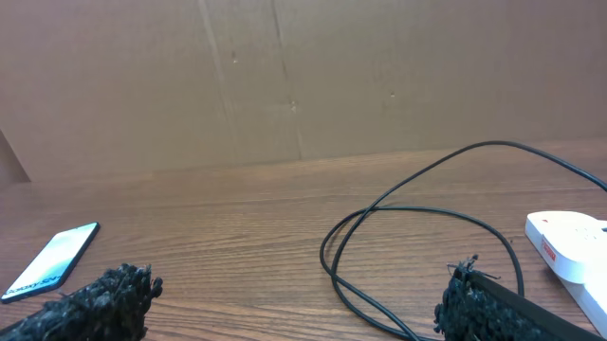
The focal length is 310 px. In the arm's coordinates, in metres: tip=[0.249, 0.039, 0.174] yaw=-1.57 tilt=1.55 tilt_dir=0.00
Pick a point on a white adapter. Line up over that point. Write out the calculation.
White adapter: pixel (565, 233)
Going straight down, the gripper lands: below the picture
Error right in the picture ≈ 0.222 m
Error up in the picture ≈ 0.160 m
Picture right, in the arm's axes = (cos(yaw), sin(yaw)) = (cos(-1.57), sin(-1.57)) = (0.001, -1.000)
Picture up, in the arm's axes = (-sin(yaw), cos(yaw)) = (1.000, 0.001)
Move = error right × picture right + error up × picture up = 0.222 × (0.001, -1.000) + 0.160 × (1.000, 0.001) = (0.160, -0.222) m
Target = tip + move = (0.249, 0.039) + (0.160, -0.222) = (0.409, -0.183) m
Length of the move = √(0.160² + (-0.222)²) = 0.274 m
Lined up to begin with (within 0.02 m)? 0.274 ≥ 0.02, so no
